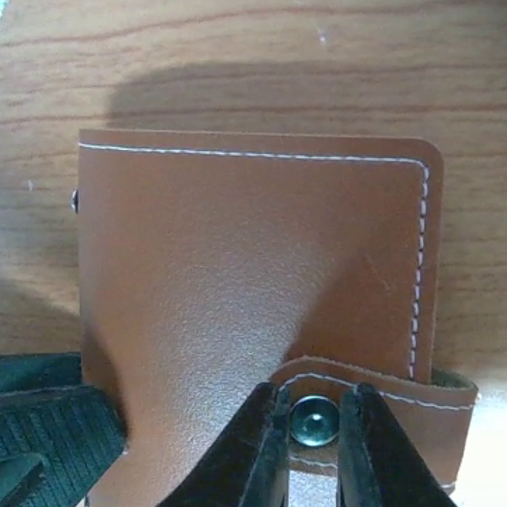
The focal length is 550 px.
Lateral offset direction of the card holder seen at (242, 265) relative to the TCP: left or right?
Left

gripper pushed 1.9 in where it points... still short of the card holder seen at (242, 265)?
No

